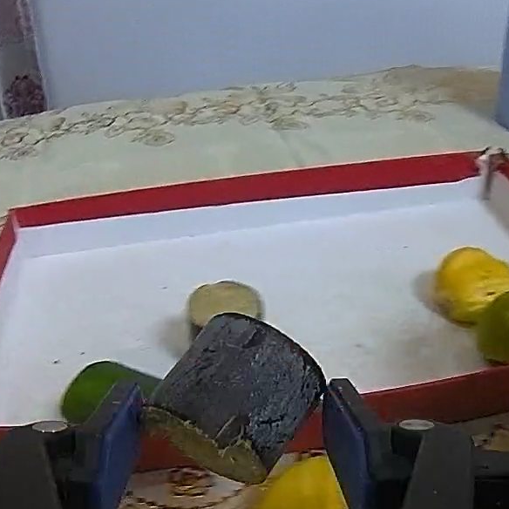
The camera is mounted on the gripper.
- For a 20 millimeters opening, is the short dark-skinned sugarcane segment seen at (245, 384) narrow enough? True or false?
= false
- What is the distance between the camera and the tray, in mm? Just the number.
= 388
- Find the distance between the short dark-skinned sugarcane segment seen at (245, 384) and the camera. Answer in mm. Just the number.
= 140
